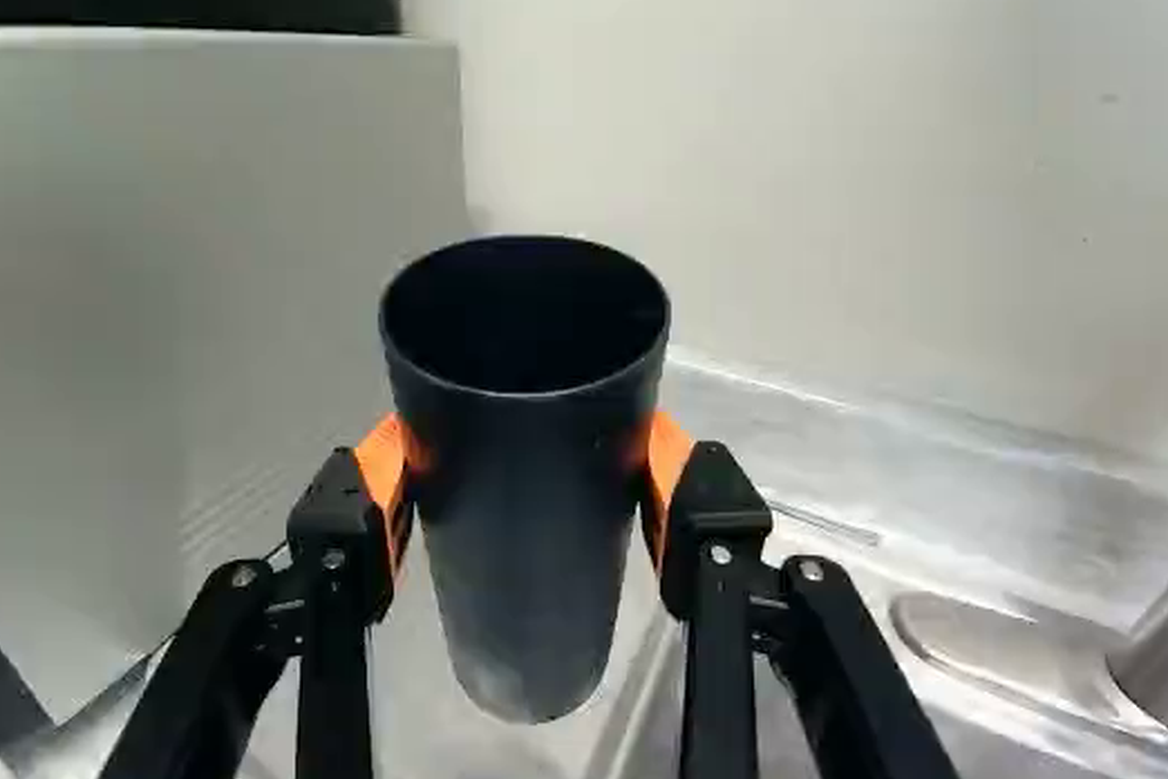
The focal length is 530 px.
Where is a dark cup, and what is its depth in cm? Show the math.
Location: (524, 343)
Edges: (524, 238), (524, 719)
Size in the image = 719 - 238 = 481 px
Real size: about 16.6 cm
Depth = focal length * real size / size in the image = 530 * 16.6 / 481 = 18.3 cm
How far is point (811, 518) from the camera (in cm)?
40.2
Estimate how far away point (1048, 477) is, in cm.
33.3
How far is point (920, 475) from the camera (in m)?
0.37
